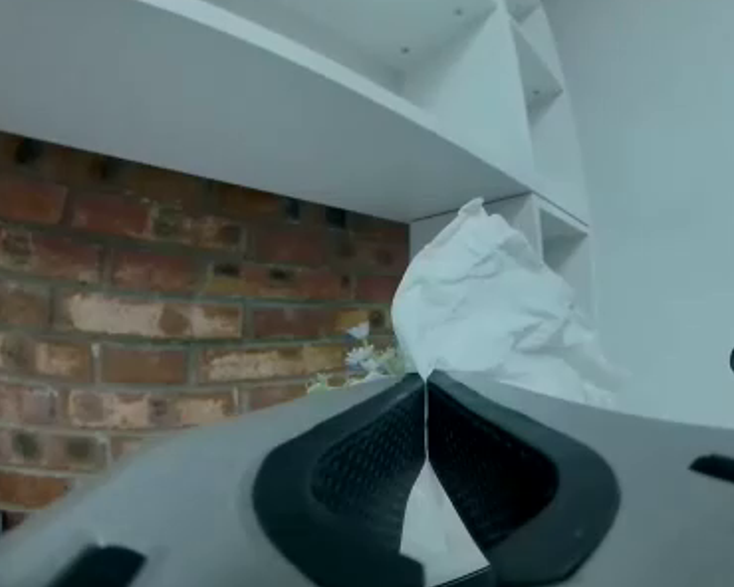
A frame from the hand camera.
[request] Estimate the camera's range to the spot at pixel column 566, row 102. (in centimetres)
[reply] 46.3 centimetres
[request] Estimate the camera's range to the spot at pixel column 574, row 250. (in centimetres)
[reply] 48.6 centimetres
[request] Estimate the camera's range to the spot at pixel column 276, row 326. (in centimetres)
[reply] 44.7 centimetres
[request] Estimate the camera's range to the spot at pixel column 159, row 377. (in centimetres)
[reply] 35.7 centimetres
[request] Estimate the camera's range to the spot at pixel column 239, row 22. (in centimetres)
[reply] 11.2 centimetres
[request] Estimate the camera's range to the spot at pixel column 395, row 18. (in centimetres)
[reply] 35.2 centimetres
